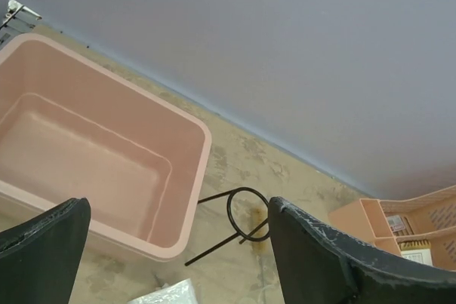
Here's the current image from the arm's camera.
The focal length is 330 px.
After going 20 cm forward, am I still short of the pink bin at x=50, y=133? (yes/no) Yes.
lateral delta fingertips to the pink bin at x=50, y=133 Left by 22.1 cm.
